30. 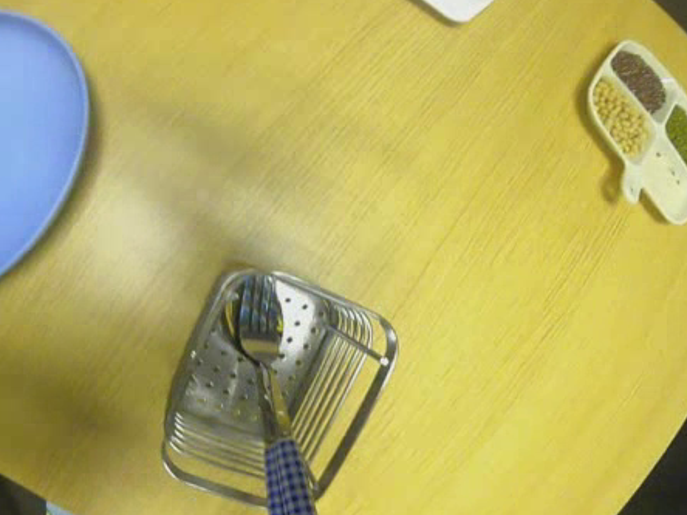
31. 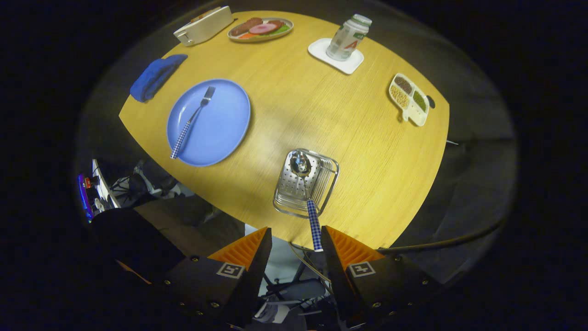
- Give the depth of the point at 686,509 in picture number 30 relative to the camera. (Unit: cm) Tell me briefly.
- Roughly 47.0 cm from the viewpoint.
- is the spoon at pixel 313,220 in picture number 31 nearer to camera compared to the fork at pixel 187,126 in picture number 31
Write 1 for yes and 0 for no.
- 1
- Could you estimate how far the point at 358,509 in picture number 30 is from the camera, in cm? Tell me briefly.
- 29.9 cm or so.
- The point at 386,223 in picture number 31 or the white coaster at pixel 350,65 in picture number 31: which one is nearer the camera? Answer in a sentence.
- Pretty sure it's the white coaster at pixel 350,65 in picture number 31.
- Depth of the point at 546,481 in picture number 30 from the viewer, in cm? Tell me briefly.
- Roughly 34.2 cm from the viewpoint.
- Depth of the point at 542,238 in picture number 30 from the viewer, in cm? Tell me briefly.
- 33.7 cm or so.
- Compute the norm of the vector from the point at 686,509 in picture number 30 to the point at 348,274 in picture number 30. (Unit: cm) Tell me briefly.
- Straight line: 58.4 cm.
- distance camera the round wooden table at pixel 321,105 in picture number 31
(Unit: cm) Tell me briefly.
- Roughly 28.4 cm from the viewpoint.
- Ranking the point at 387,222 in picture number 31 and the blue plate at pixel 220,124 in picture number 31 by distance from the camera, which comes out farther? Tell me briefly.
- I think the point at 387,222 in picture number 31.
